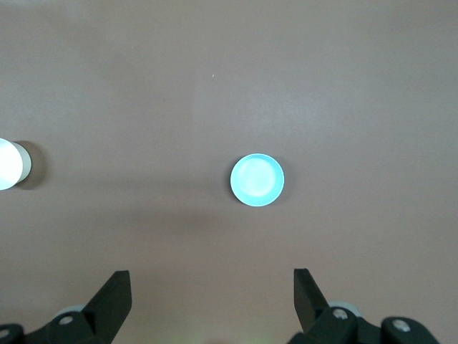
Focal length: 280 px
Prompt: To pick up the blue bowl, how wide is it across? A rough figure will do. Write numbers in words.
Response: Twelve centimetres

